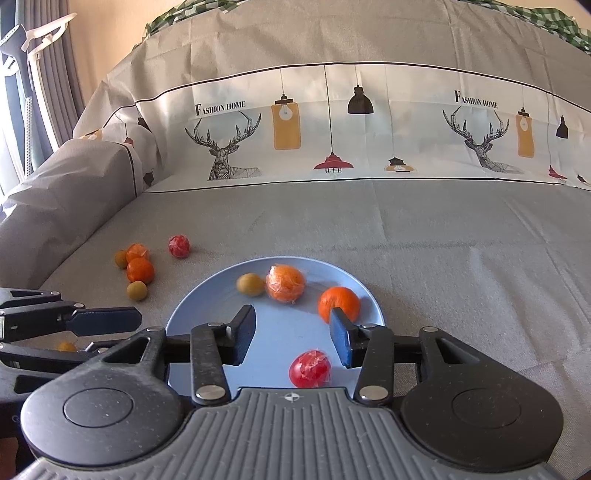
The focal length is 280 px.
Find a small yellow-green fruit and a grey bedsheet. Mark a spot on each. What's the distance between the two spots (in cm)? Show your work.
Small yellow-green fruit: pixel (251, 285), depth: about 28.0 cm
Grey bedsheet: pixel (489, 262), depth: about 28.5 cm
Offset in the image plane: about 29.1 cm
Depth offset = 28.5 - 28.0 = 0.5 cm
Total distance = sqrt(offset in the image plane^2 + depth offset^2) = sqrt(29.1^2 + 0.5^2) = 29.1 cm
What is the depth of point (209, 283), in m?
0.284
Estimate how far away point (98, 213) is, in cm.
42.7
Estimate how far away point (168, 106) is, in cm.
57.0
